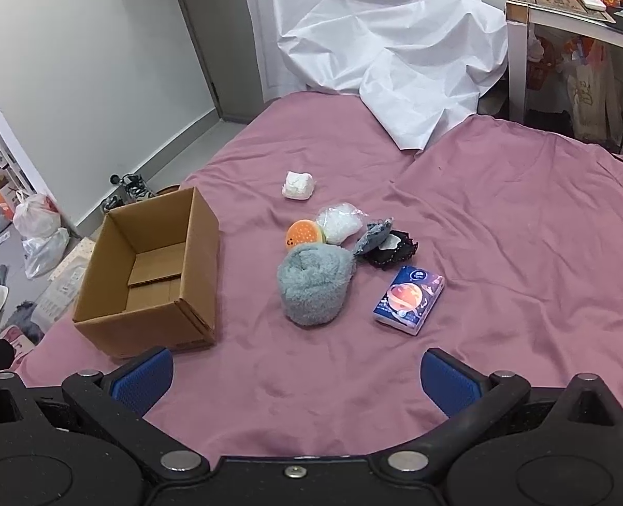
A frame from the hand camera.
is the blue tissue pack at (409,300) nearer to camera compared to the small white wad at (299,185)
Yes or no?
Yes
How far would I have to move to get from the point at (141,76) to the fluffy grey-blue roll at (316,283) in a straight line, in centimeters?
145.8 centimeters
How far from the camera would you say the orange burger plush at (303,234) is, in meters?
0.483 meters
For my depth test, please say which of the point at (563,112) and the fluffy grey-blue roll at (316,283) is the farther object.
The point at (563,112)
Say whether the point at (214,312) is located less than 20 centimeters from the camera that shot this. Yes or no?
No
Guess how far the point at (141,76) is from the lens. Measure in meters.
1.399 meters
